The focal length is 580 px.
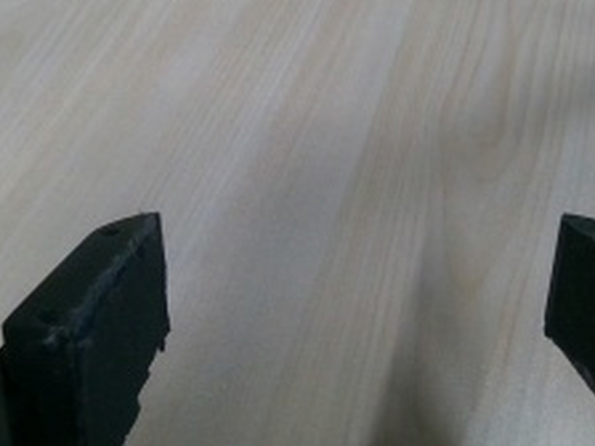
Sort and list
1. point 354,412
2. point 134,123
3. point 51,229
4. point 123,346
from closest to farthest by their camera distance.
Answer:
1. point 123,346
2. point 354,412
3. point 51,229
4. point 134,123

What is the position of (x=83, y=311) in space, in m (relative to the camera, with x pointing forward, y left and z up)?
(0.071, 0.026, -0.011)

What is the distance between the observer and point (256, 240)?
6.13 inches

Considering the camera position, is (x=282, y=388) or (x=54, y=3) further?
(x=54, y=3)

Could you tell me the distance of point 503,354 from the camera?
0.14 m

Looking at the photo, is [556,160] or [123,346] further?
[556,160]

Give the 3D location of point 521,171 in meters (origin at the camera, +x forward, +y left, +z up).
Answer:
(0.171, -0.067, 0.016)

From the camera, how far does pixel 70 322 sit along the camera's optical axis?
6.9cm

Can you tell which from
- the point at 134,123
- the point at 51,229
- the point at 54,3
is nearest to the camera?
the point at 51,229

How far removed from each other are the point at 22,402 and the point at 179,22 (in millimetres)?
166

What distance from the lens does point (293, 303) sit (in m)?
0.14

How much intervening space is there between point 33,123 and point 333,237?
0.327 ft

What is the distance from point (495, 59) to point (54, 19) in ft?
0.52

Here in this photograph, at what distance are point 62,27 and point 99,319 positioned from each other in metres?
0.16

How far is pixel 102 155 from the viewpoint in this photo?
171 millimetres

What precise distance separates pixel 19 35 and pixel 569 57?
0.634 ft

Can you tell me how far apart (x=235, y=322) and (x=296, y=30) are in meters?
0.11

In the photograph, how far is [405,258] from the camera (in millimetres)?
153

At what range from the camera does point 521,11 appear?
0.21 metres

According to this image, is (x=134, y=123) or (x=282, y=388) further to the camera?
(x=134, y=123)

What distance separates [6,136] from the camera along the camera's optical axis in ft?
0.57

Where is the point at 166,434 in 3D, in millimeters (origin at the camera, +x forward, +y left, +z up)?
(127, 29, -47)

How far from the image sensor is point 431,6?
214 mm
